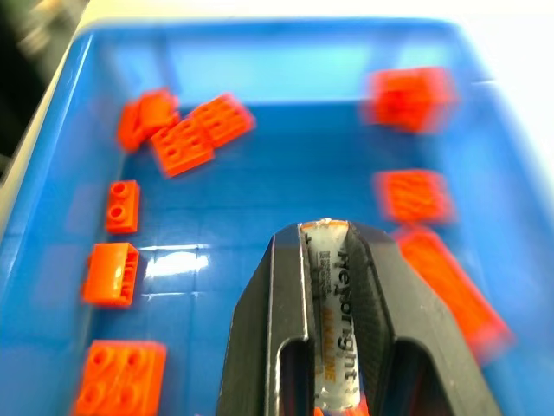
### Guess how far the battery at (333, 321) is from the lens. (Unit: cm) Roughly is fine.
about 8 centimeters

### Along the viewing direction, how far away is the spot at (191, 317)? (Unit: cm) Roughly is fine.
about 17 centimeters

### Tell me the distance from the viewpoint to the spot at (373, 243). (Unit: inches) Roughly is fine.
about 3 inches

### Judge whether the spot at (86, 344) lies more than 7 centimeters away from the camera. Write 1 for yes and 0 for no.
1

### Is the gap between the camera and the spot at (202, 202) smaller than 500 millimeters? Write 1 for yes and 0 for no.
1

